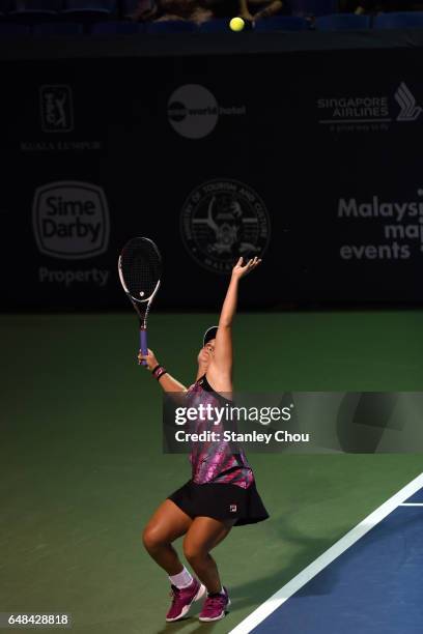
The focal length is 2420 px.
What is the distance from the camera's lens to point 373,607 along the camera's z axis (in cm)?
1160

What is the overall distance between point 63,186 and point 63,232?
56 cm

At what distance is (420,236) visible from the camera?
27.7 m

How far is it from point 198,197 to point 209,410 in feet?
58.6

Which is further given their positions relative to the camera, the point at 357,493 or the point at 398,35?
the point at 398,35

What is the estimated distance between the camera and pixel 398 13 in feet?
90.5

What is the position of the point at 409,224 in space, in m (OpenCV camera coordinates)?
(2.26, -1.06, 27.67)

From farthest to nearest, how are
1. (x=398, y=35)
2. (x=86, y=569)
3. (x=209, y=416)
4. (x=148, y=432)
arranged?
(x=398, y=35), (x=148, y=432), (x=86, y=569), (x=209, y=416)

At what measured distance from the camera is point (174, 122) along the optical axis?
2830cm

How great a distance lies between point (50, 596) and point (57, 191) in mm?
17087

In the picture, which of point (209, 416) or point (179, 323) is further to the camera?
point (179, 323)

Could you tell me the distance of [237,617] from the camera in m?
11.5

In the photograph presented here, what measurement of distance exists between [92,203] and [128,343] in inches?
148

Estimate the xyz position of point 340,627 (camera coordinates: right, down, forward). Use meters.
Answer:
(0.60, 1.43, 11.16)

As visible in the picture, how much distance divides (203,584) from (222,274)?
17.0 m

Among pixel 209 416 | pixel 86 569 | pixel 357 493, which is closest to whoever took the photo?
pixel 209 416

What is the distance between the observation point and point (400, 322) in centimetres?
2656

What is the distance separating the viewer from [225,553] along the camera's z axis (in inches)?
526

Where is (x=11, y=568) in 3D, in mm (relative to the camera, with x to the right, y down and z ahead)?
(-1072, 1350, 13000)

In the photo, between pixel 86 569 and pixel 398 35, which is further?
pixel 398 35

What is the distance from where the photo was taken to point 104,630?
11312 millimetres

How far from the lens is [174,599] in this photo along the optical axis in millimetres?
11477

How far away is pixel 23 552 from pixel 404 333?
12.4 m
